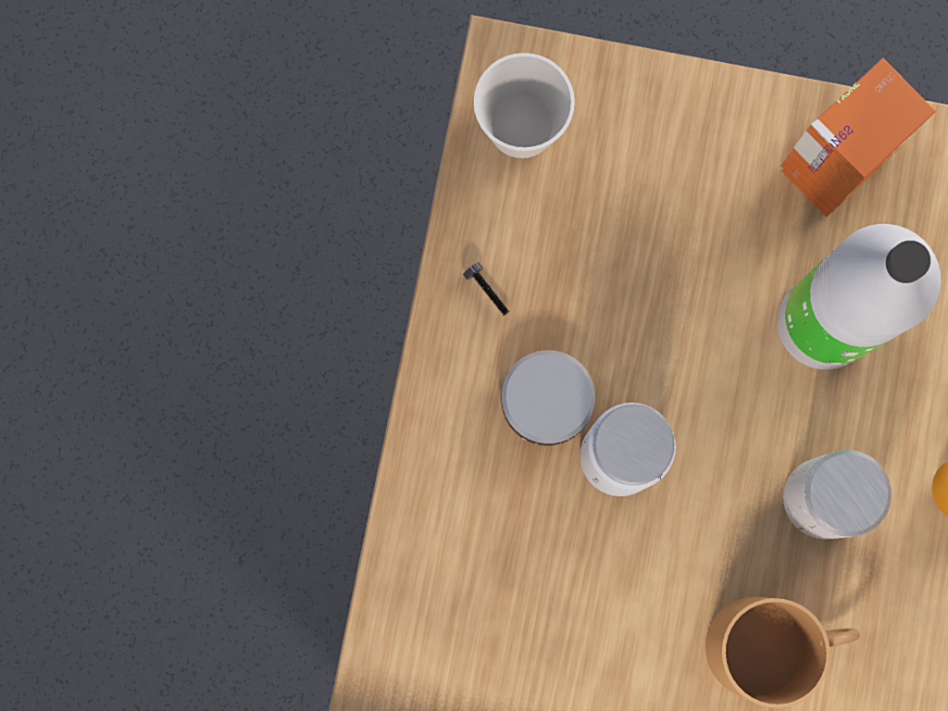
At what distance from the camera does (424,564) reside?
151.3 cm

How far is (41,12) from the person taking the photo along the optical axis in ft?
8.189

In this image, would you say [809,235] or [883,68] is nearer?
[883,68]

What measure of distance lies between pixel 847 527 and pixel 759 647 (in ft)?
0.527

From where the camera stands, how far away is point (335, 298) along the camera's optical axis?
7.996 feet

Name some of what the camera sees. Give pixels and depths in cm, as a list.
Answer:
- box [855, 137]: 140.5 cm

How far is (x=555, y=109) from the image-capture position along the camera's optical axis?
1.543 metres

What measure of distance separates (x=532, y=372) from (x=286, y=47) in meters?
1.146

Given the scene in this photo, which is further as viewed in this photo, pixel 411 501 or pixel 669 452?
pixel 411 501

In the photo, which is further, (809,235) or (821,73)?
(821,73)

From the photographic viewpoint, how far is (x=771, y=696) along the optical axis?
4.816 ft

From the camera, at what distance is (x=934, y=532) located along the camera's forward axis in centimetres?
151.5

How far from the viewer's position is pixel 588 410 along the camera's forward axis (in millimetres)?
1495

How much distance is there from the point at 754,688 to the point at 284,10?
1.401 m

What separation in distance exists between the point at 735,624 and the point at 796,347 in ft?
0.842

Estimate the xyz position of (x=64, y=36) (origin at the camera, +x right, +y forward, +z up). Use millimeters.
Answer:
(-615, 2491, 479)

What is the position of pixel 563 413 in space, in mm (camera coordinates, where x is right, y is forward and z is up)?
(81, 1495, -52)

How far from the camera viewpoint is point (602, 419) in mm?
1384
